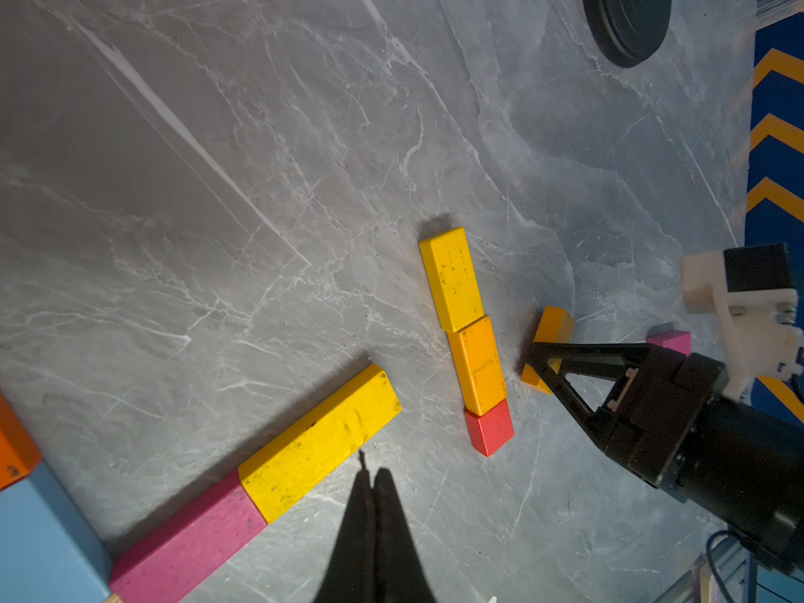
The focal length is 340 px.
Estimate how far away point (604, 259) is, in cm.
31.6
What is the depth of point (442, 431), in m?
0.241
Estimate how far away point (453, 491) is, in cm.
24.8
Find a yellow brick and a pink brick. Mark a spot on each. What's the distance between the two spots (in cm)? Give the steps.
Yellow brick: pixel (297, 459), depth: about 17.9 cm
Pink brick: pixel (193, 543), depth: about 15.9 cm
Gap in the image plane: about 5.3 cm
Depth gap = 17.9 - 15.9 = 2.0 cm
Straight-line distance = sqrt(gap in the image plane^2 + depth gap^2) = sqrt(5.3^2 + 2.0^2) = 5.7 cm
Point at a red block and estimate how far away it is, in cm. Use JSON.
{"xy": [492, 428], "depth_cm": 24.2}
